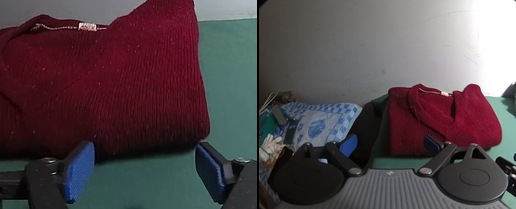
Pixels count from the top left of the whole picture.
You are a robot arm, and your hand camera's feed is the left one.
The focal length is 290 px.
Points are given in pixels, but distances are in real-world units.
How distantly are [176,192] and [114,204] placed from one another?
0.050m

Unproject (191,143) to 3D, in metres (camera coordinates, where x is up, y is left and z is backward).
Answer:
(-0.035, -0.056, -0.251)

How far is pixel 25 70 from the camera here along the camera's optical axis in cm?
27.3

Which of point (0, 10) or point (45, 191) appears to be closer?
point (45, 191)

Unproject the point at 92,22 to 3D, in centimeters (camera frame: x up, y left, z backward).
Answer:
(12.4, 5.5, -42.5)

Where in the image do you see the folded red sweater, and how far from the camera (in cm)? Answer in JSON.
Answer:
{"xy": [87, 88], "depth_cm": 24.7}

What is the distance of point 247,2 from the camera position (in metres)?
0.373

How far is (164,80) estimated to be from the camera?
23.5cm

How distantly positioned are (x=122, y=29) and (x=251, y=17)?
215 millimetres

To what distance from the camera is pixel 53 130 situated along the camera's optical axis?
23.8 centimetres

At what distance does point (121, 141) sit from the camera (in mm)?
232

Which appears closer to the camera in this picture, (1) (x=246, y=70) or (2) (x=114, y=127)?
(2) (x=114, y=127)

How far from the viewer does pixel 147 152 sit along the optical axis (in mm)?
256

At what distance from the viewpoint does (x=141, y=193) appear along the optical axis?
0.228 m

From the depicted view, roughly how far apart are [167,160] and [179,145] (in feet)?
0.053

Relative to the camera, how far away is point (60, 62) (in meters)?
0.287

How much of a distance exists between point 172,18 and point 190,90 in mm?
111

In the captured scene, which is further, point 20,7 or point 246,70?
point 20,7
